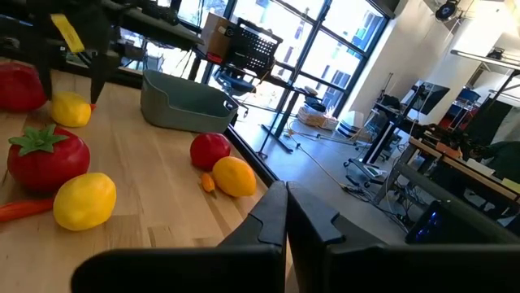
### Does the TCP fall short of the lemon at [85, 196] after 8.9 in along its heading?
No.

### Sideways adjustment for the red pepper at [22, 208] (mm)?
Close to 237 mm to the left.

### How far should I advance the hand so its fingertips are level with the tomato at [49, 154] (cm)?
The tomato at [49, 154]: 14.0 cm.

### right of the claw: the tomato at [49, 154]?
No.

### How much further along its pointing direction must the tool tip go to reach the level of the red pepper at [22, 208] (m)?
That'd be 0.111 m.

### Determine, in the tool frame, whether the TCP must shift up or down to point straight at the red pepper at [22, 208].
It's down in the gripper's frame.

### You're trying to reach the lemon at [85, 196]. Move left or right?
Should be left.

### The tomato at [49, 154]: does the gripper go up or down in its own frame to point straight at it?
Move down.

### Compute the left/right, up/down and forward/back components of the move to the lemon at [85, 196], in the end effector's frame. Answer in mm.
You'd move 178 mm to the left, 72 mm down and 115 mm forward.

